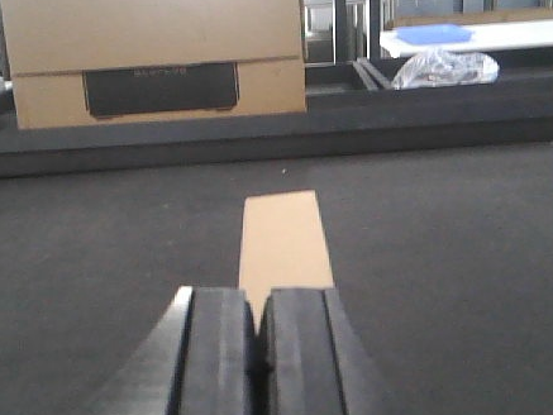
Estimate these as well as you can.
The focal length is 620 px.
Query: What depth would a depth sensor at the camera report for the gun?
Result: I can't tell, because I don't see any gun.
Query: For the dark printed panel and the spot at pixel (439, 224), which is farther from the camera?
Result: It's the dark printed panel.
Query: How far does the spot at pixel (168, 227) lie from the point of view of this shot?
Result: I'd say 31 inches.
